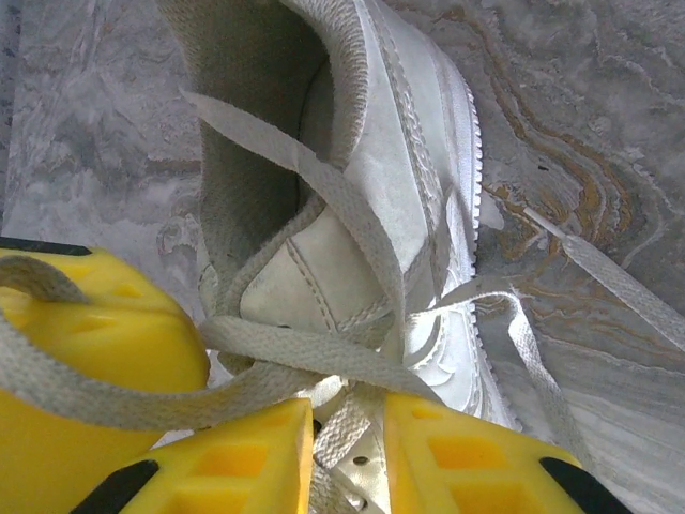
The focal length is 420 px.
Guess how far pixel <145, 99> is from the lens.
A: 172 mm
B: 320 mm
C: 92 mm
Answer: B: 320 mm
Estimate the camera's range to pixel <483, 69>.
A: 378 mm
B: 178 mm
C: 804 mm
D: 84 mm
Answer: B: 178 mm
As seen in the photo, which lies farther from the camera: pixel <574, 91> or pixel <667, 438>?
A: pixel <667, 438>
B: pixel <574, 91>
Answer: B: pixel <574, 91>
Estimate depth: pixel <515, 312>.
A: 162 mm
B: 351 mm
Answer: A: 162 mm
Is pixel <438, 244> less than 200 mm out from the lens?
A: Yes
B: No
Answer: A: Yes
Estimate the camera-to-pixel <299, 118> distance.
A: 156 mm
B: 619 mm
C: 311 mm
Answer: A: 156 mm
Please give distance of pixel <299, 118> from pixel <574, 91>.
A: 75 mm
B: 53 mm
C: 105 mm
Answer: C: 105 mm
